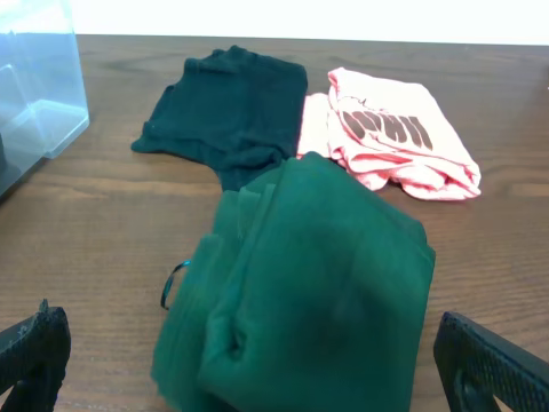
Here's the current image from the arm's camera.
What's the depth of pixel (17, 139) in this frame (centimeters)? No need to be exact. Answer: Estimated at 27 cm.
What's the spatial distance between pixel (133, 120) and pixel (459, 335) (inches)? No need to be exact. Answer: approx 15 in
